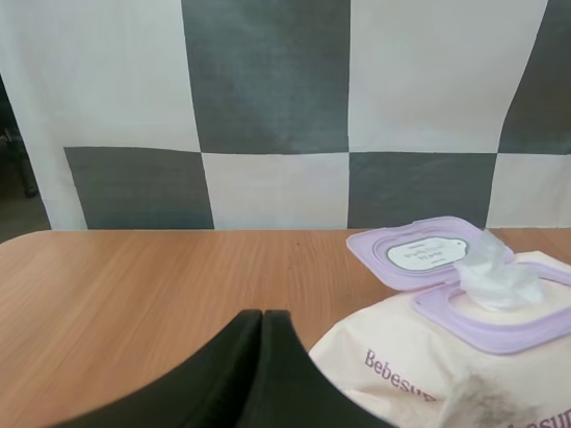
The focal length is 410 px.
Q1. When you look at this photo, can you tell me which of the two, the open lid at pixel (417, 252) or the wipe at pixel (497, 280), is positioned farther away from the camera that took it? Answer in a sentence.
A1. The open lid is the more distant one.

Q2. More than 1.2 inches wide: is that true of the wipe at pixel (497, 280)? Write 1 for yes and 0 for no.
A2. 1

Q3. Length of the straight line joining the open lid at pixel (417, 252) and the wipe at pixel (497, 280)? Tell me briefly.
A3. Roughly 2.7 inches.

